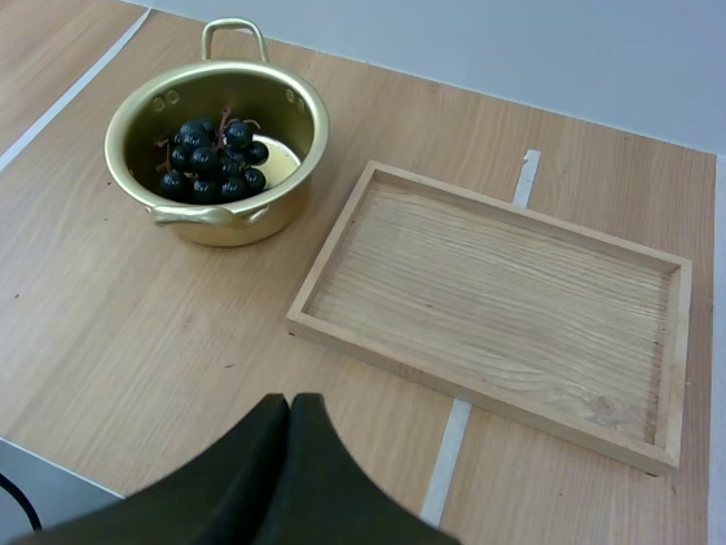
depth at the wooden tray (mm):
346
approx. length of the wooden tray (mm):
262
